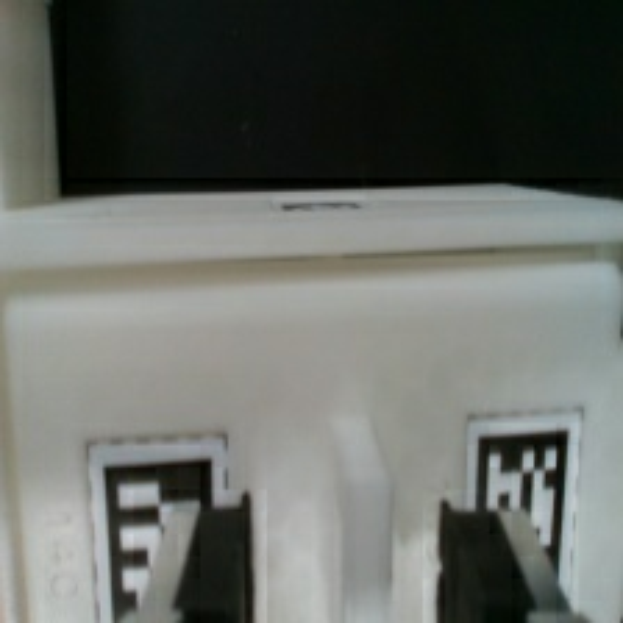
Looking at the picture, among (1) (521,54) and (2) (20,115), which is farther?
(1) (521,54)

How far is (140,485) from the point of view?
3.16 inches

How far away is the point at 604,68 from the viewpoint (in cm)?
14.5

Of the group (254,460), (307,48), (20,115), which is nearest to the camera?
(254,460)

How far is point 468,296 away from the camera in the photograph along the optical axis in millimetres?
89

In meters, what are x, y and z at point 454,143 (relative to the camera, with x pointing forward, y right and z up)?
(0.141, 0.044, 0.029)

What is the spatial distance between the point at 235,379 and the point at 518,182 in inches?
4.25

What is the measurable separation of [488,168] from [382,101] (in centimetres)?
3.7

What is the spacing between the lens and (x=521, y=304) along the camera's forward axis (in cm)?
9.1

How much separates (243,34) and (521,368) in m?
0.09

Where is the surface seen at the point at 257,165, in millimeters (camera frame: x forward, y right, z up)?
(133, -18, 24)

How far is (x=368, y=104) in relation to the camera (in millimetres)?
136

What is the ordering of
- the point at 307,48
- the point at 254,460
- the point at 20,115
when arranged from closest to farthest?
the point at 254,460 < the point at 20,115 < the point at 307,48

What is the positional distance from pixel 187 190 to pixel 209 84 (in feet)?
0.06

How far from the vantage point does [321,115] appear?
13.4 centimetres

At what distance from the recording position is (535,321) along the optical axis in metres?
0.09

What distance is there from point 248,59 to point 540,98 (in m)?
0.09

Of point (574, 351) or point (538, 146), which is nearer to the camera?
point (574, 351)

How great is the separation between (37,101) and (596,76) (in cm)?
16.9

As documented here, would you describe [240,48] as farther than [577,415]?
Yes

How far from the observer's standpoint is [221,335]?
85 millimetres

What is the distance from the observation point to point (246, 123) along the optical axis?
13.2cm

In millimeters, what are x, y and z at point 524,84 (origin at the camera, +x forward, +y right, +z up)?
(142, 67, 40)
